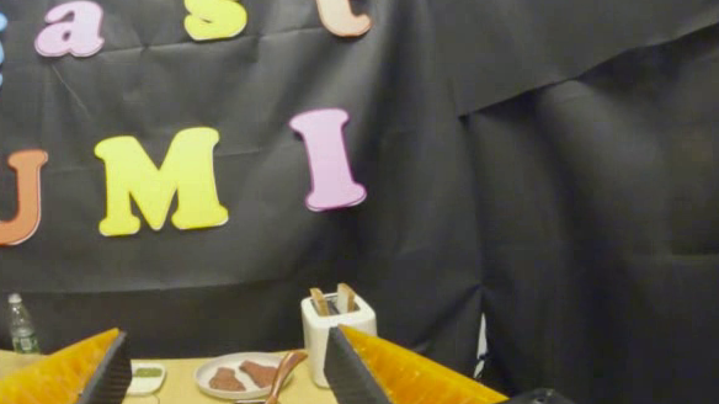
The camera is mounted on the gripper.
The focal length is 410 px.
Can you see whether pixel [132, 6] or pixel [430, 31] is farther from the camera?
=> It would be pixel [430, 31].
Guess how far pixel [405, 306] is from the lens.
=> 1.103 m from the camera.
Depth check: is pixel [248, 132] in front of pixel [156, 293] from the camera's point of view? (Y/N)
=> N
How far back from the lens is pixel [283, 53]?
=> It's about 1.063 m away.
